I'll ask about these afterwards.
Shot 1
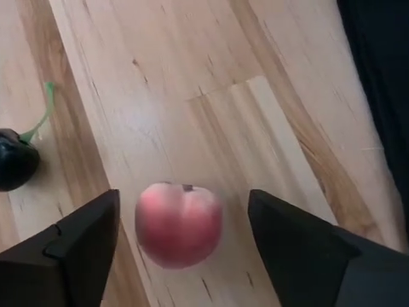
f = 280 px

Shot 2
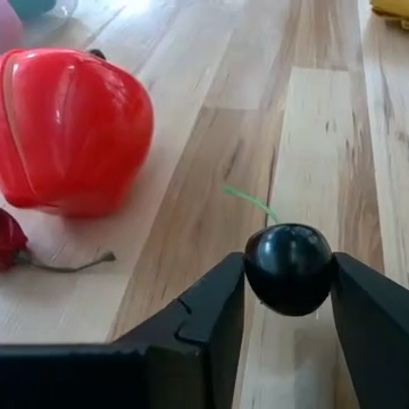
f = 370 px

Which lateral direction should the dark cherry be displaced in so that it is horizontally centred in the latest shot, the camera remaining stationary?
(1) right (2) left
(2)
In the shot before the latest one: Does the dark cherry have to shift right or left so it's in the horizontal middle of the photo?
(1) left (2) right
(2)
